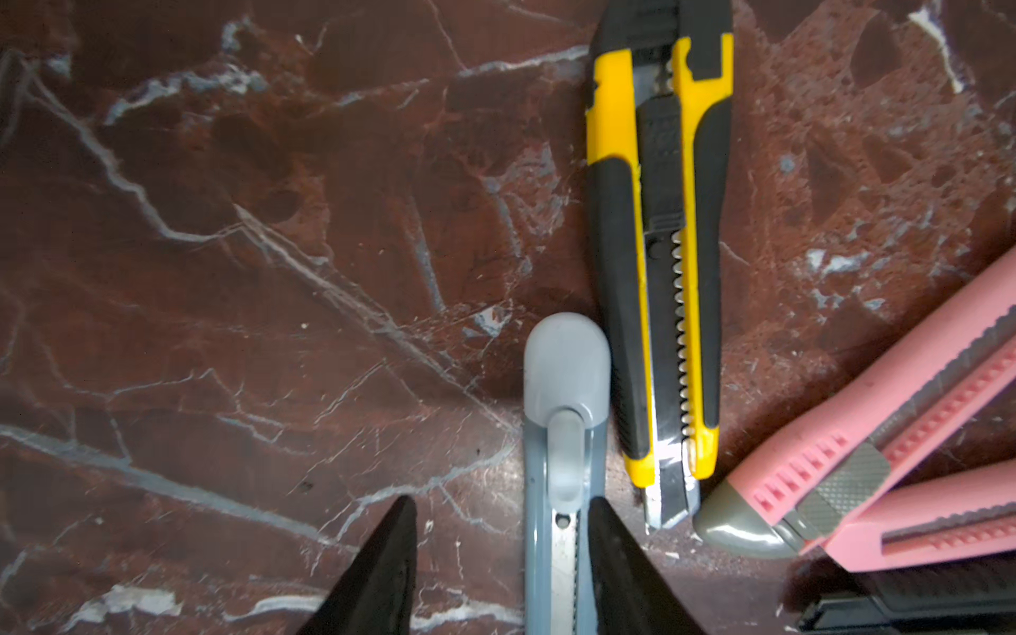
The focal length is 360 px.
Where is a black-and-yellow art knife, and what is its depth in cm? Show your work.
Pixel: (661, 87)
Edges: (596, 260), (718, 265)
Size in the image = √((718 − 596)² + (265 − 260)²) = 122 px
Real size ≈ 3.5 cm
Distance from the camera = focal length × real size / size in the image = 360 × 3.5 / 122 = 10.3 cm
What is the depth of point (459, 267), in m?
0.120
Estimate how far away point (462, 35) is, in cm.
10.8
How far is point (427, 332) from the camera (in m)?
0.124
